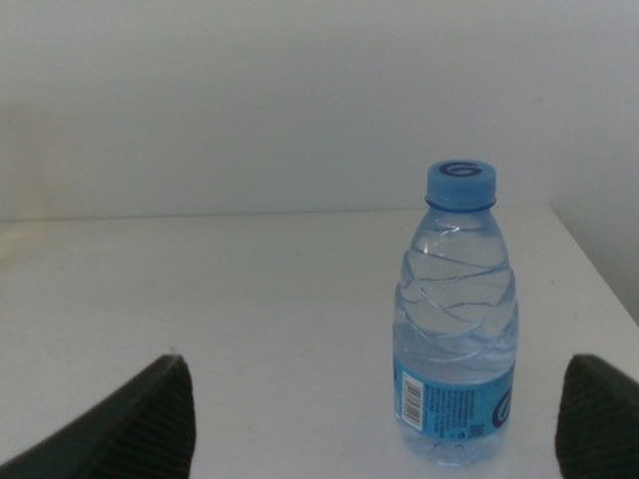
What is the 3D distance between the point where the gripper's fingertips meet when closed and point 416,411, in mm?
200

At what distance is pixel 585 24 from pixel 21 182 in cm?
58.8

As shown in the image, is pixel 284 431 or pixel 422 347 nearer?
pixel 422 347

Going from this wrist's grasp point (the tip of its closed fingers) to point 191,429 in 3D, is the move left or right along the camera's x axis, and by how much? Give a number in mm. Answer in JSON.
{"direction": "left", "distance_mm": 36}

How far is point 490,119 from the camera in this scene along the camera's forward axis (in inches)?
23.27

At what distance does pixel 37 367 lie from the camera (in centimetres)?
42.7

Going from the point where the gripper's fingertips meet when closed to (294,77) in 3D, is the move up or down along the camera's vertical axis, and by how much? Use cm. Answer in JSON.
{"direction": "up", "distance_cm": 18.8}

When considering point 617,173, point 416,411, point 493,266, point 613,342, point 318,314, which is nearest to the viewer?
point 493,266

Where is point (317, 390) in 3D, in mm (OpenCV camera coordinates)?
(-1, 97, 389)

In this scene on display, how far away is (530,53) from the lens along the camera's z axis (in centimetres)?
55.8

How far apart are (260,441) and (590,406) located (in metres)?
0.276

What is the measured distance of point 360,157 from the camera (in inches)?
24.45

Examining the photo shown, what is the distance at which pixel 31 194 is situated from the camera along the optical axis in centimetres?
66.7

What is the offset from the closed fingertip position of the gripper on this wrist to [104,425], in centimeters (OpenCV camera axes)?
(-4.3, -0.5, -3.0)

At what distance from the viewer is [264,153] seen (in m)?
0.626

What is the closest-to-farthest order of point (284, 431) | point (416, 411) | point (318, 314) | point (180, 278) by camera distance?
point (416, 411), point (284, 431), point (318, 314), point (180, 278)

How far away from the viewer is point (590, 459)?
10.3 cm

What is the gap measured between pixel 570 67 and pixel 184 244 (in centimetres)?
40.6

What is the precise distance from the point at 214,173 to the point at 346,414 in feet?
1.149

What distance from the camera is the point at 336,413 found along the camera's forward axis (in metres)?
0.368

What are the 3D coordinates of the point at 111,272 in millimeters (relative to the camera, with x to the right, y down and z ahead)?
(-187, 29, 552)

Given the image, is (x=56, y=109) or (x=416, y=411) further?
(x=56, y=109)

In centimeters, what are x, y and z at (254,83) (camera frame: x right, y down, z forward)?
(-6.3, -15.3, 59.2)

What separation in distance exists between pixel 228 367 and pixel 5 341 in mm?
175

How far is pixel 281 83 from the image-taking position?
59.0 centimetres

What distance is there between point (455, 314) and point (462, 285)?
0.015 meters
